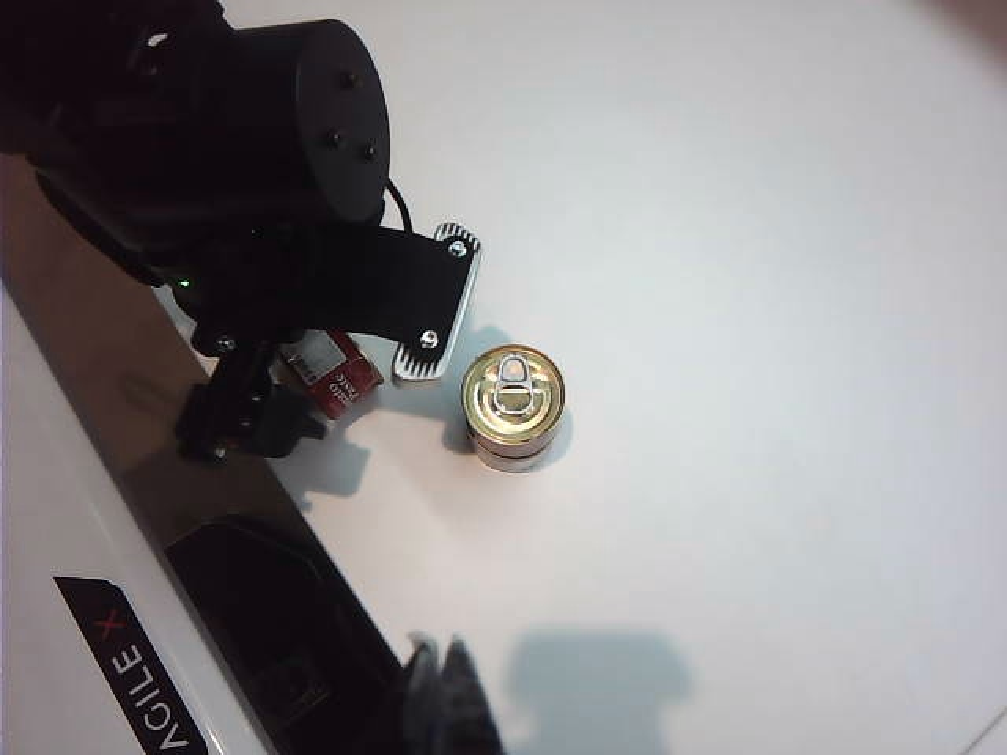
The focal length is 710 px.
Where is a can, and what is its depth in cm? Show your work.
Position in the image: (512, 386)
Edge pixels: (463, 408), (562, 408)
Size in the image = 562 − 463 = 99 px
Actual size ≈ 5.1 cm
Depth = focal length × actual size ÷ size in the image = 710 × 5.1 ÷ 99 = 36.6 cm
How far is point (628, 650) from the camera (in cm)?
39.5
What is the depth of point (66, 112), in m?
0.21
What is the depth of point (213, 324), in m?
0.31
